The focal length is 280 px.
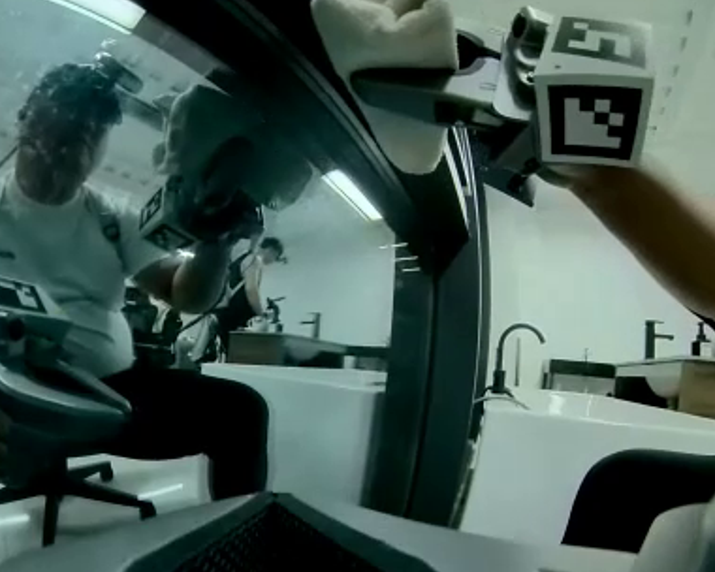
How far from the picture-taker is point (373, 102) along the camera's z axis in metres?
0.205

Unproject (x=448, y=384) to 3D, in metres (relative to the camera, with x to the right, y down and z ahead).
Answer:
(0.198, 0.198, 0.591)

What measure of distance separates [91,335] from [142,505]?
66.0cm

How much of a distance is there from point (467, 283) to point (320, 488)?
1.964 feet

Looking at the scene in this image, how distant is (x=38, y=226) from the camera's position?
29.3 cm

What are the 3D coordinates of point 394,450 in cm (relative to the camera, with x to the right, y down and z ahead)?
(9.7, 35.7, 58.1)

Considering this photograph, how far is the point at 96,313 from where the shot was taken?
38.7 centimetres

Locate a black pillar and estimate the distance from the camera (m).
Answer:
(431, 313), 0.644 m

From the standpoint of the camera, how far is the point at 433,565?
0.051 m

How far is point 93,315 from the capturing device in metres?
0.378

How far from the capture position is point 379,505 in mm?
551

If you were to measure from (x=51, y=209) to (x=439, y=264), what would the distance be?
0.757 metres

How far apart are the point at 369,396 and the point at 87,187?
721 millimetres

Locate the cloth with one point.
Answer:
[397, 14]

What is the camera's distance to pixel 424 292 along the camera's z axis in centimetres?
65.6

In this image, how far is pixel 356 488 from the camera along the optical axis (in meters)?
0.579
